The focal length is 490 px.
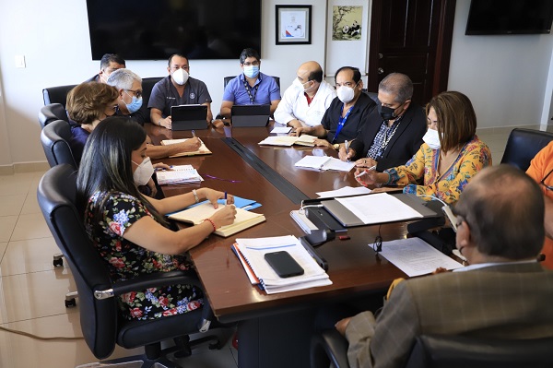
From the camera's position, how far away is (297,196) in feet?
7.09

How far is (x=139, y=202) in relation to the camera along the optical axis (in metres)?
1.63

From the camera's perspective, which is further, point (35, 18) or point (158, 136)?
point (35, 18)

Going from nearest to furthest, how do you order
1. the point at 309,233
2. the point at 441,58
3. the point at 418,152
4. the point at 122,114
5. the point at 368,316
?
the point at 368,316 < the point at 309,233 < the point at 418,152 < the point at 122,114 < the point at 441,58

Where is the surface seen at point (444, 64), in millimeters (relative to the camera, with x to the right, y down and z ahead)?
(2206, -1571, 6367)

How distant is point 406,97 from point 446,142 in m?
0.65

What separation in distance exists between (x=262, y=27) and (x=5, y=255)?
3556mm

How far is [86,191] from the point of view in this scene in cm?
165

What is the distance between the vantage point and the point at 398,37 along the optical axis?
6.11 meters

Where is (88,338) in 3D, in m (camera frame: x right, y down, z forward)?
(-0.63, 0.52, 1.63)

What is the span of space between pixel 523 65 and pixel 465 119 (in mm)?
5561

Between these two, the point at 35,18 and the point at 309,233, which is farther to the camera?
the point at 35,18

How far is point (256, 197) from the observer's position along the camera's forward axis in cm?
216

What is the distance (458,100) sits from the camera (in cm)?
212

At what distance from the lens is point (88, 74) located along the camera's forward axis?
502 cm

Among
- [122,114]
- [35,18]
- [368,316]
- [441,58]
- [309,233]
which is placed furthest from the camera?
[441,58]

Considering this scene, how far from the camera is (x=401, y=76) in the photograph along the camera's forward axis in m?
2.74

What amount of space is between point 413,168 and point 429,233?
87cm

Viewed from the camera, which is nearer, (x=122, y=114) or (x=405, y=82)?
(x=405, y=82)

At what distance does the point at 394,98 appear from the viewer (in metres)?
2.73

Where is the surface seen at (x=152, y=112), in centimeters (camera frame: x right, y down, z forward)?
(-104, -61, 409)

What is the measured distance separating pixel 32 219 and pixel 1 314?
1.43 m

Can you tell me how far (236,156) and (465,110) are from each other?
4.47 feet
